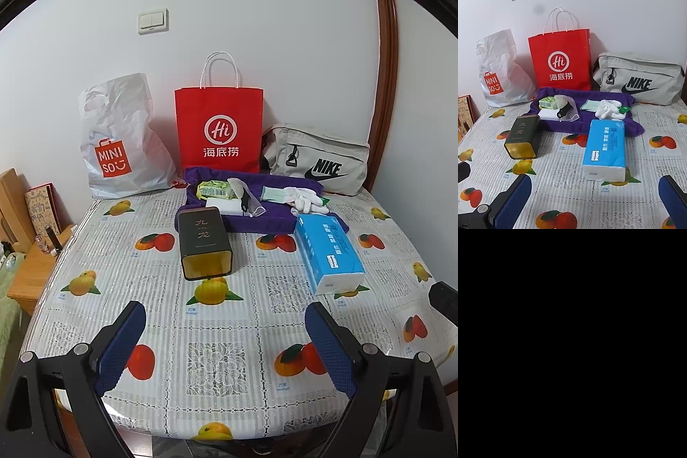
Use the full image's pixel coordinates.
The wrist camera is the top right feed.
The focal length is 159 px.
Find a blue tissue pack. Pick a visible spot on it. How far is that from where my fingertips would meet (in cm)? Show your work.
Where the fingertips would meet: at (596, 175), depth ≈ 12.9 cm
Blue tissue pack: at (606, 150), depth ≈ 33.4 cm
Forward = object depth − fingertip depth = 33.4 − 12.9 = 20.5 cm
Right of the fingertips ≈ 2.2 cm
Down from the fingertips ≈ 0.3 cm
Distance = √(forward² + right² + down²) = √(20.5² + 2.2² + 0.3²) = 20.6 cm
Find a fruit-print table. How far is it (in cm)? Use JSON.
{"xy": [618, 216], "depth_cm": 27.5}
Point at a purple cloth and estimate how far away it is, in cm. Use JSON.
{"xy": [566, 125], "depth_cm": 46.0}
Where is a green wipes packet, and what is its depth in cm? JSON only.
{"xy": [548, 103], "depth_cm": 51.2}
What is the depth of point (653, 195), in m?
0.303
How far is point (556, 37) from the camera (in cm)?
50.7
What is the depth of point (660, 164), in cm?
37.0
